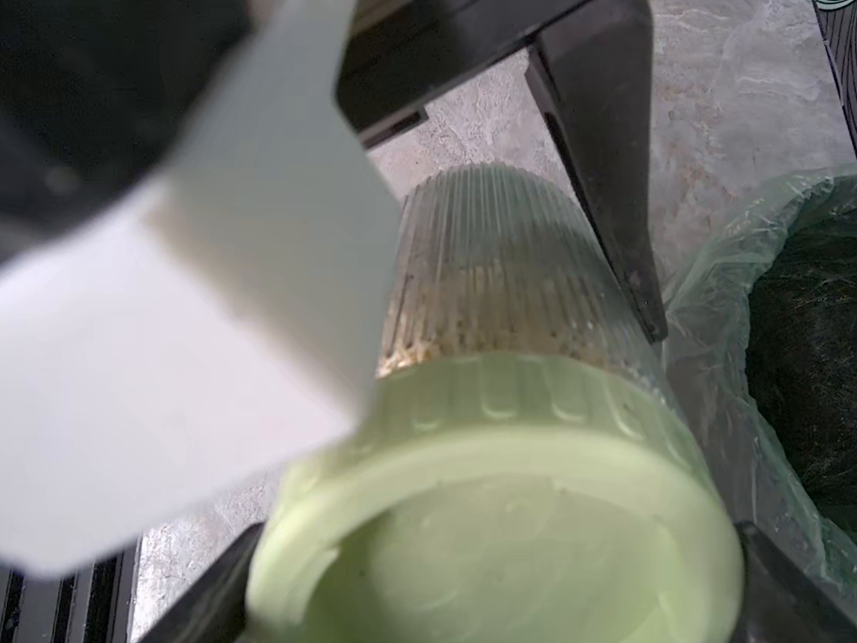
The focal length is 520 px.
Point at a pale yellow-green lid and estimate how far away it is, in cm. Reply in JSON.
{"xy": [498, 567], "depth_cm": 8.9}
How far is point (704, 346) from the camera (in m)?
0.218
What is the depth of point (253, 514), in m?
0.377
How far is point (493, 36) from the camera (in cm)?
8.8
